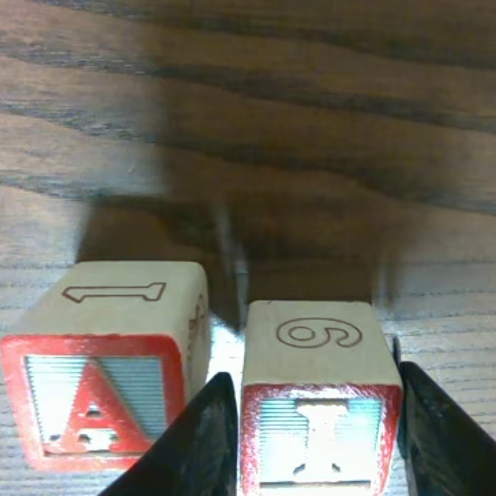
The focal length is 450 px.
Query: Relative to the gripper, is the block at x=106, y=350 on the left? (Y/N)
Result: Y
